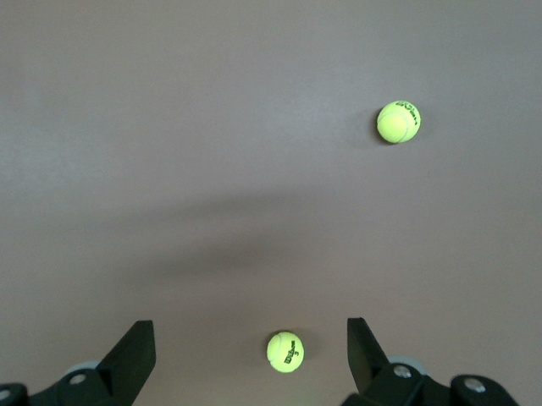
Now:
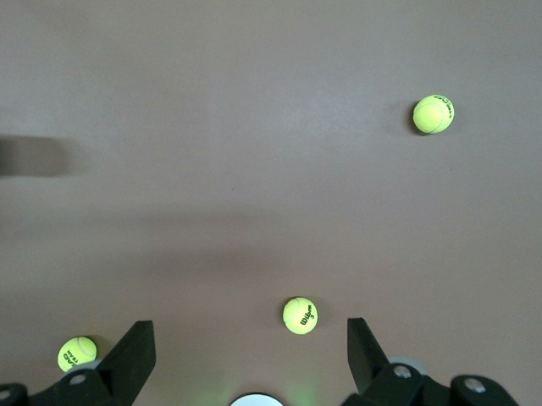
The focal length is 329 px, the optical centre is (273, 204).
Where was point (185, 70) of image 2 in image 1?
[127, 110]
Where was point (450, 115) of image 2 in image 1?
[416, 122]
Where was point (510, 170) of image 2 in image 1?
[492, 169]
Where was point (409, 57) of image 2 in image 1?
[365, 63]
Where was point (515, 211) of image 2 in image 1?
[504, 212]
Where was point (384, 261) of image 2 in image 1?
[369, 283]
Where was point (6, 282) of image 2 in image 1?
out of view
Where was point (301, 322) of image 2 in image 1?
[286, 361]
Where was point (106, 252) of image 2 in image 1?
[76, 307]
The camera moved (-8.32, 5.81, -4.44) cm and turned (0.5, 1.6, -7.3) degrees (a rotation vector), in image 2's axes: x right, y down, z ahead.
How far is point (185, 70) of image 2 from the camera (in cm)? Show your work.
In image 1: (127, 110)
Lens distortion: small
Without the rotation = (127, 110) rotated by (-0.5, -1.6, 7.3) degrees = (129, 93)
Shift in x = 129 - 185 = -56 px
Pixels from centre = 129 - 273 = -144 px
Depth = (focal length * move right - pixels from centre * move ahead) / shift = (329 * (-8.32) - (-144) * (-4.44)) / (-56) = (-2737.28 - 639.36) / (-56) = -3376.64 / (-56) = 60.3 cm
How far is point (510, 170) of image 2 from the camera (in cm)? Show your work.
In image 1: (492, 169)
Lens distortion: small
Without the rotation = (492, 169) rotated by (-0.5, -1.6, 7.3) degrees = (481, 199)
Shift in x = 481 - 510 = -29 px
Pixels from centre = 481 - 273 = 208 px
Depth = (focal length * move right - pixels from centre * move ahead) / shift = (329 * (-8.32) - 208 * (-4.44)) / (-29) = (-2737.28 - (-923.52)) / (-29) = -1813.76 / (-29) = 62.5 cm
